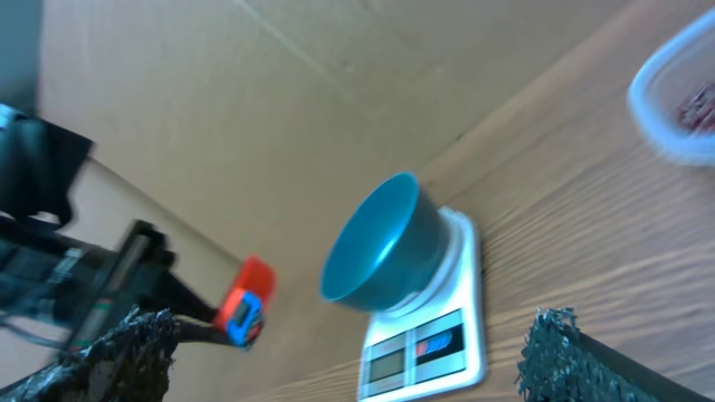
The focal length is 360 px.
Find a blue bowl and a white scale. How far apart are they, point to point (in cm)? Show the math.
Blue bowl: pixel (383, 269), depth ≈ 32.9 cm
White scale: pixel (422, 347), depth ≈ 34.3 cm
Gap across the image ≈ 8.6 cm
Depth gap = 34.3 − 32.9 = 1.4 cm
Total distance = √(gap across the image² + depth gap²) = √(8.6² + 1.4²) = 8.7 cm
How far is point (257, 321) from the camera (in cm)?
26.6
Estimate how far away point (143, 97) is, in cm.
74.3
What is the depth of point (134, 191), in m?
0.996
